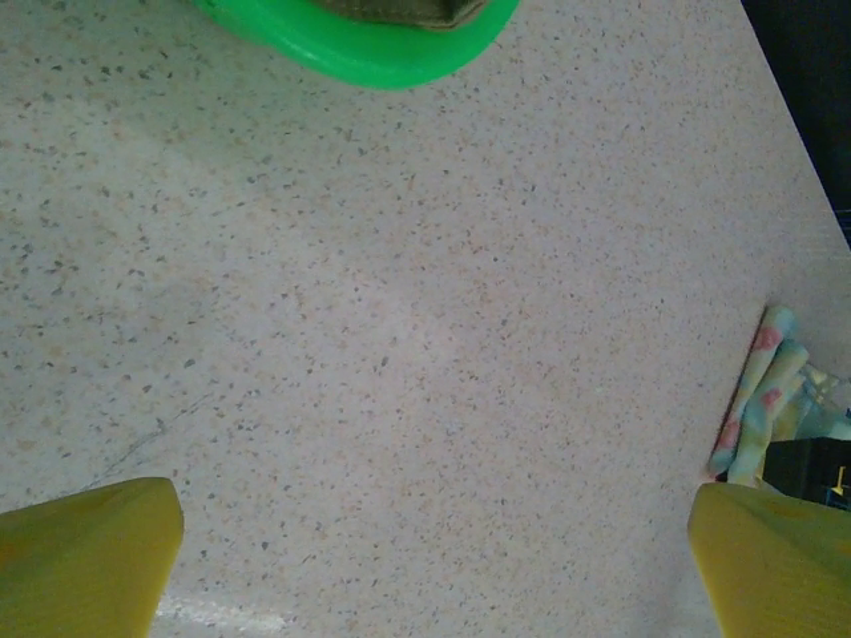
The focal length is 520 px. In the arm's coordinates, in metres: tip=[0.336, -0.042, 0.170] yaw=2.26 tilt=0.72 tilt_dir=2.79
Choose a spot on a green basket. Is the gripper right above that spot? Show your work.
Green basket: at (376, 56)
Spot straight below the gripper: (210, 359)
Gap right in the picture ≈ 0.027 m
Gap up in the picture ≈ 0.100 m
Picture right, in the arm's axes = (cos(yaw), sin(yaw)) = (cos(2.26), sin(2.26)) = (-0.636, 0.772)
Picture up, in the arm's axes = (-sin(yaw), cos(yaw)) = (-0.772, -0.636)
Move = gap right · picture right + gap up · picture up = 0.027 · (-0.636, 0.772) + 0.100 · (-0.772, -0.636) = (-0.094, -0.043) m
New position = tip + move = (0.336, -0.042) + (-0.094, -0.043) = (0.242, -0.085) m
Distance to move = √((-0.094)² + (-0.043)²) = 0.103 m
Lined up (within 0.02 m)? 0.103 ≥ 0.02, so no
